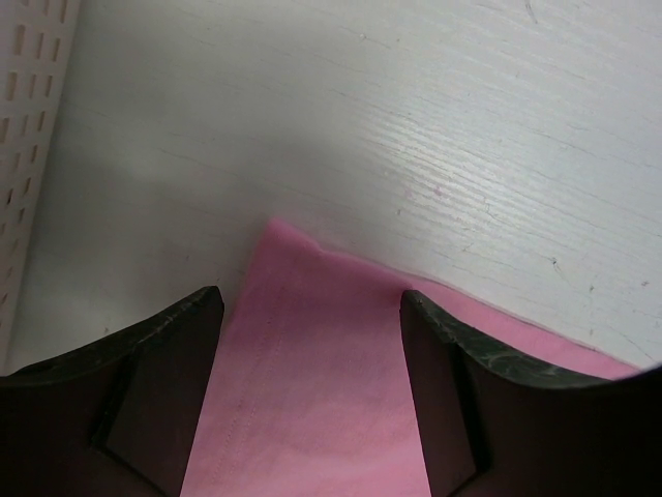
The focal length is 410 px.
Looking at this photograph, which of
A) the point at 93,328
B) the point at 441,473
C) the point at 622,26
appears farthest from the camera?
the point at 93,328

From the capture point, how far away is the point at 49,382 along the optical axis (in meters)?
0.063

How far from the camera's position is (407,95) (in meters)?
0.138

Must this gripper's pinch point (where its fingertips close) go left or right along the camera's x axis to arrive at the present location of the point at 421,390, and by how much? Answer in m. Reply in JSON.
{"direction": "right", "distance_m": 0.034}

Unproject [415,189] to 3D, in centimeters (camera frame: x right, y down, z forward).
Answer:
(3.3, -2.2, 14.6)

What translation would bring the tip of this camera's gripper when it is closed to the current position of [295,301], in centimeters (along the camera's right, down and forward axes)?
(-0.5, 0.2, 0.9)

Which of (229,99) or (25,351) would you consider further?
(25,351)

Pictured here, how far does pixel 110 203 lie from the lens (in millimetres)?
150

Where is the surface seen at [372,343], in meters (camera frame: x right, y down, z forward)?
(0.020, 0.036, 0.163)

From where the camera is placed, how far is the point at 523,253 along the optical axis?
0.498ft

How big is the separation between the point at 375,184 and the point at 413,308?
0.153 feet

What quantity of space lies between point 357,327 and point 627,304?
0.106 m

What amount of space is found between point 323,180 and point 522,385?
102 mm

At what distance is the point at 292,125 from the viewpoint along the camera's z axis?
14.1 centimetres

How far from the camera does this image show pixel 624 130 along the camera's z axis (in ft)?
0.458

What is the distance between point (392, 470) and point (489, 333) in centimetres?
7.6

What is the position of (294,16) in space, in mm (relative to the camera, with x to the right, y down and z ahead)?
(-9, -77, 132)

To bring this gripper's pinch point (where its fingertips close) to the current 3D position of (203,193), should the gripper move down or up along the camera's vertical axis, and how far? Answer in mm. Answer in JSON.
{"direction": "up", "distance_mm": 38}

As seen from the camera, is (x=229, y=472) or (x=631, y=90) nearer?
(x=631, y=90)

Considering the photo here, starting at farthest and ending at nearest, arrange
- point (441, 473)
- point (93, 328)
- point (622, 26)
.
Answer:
point (93, 328)
point (622, 26)
point (441, 473)

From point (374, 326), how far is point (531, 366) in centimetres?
8.5

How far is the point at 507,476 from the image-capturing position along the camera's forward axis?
0.067 m

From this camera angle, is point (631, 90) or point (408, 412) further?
point (408, 412)

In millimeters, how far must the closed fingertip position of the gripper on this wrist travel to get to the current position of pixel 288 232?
25

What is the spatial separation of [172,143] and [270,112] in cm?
3.7

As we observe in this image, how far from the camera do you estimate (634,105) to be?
0.450 feet

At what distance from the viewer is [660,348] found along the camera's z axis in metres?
0.161
